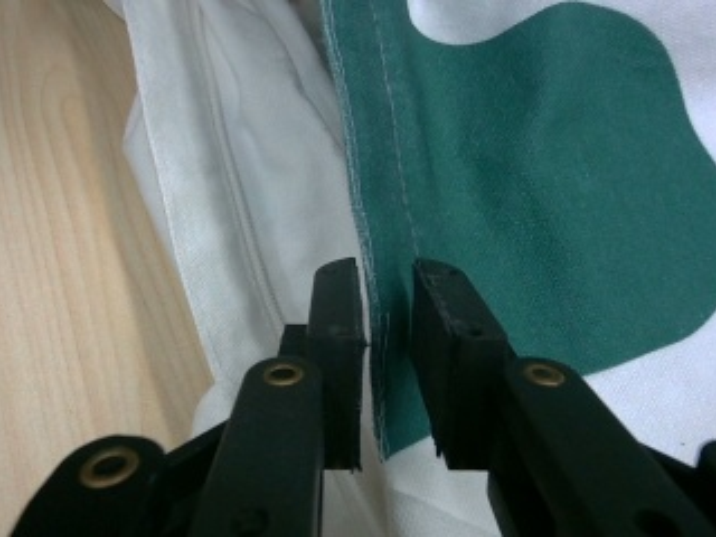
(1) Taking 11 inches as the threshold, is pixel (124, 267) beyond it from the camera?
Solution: No
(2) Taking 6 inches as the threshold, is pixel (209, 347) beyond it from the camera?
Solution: No
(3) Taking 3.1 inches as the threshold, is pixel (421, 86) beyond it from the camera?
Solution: Yes
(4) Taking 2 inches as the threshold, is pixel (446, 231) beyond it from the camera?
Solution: Yes
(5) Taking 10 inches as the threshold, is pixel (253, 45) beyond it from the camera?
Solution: No
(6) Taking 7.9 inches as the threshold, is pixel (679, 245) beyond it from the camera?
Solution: No
